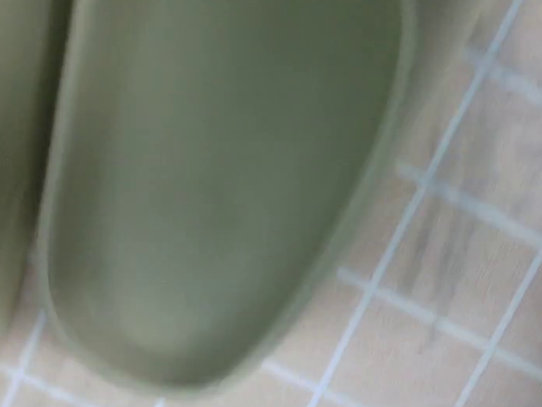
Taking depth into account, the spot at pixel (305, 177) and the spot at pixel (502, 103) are 2.9 inches apart.
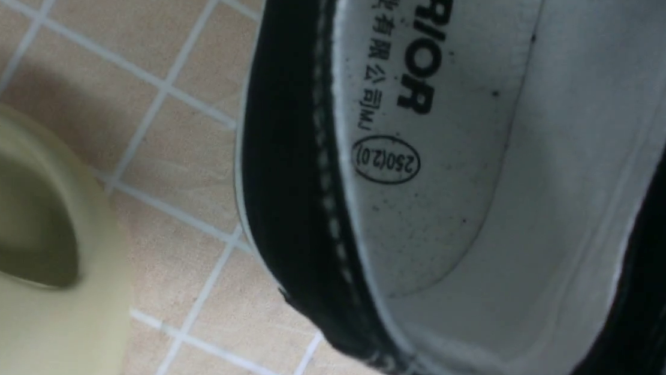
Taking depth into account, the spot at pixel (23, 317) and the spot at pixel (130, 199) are 2.4 inches apart.
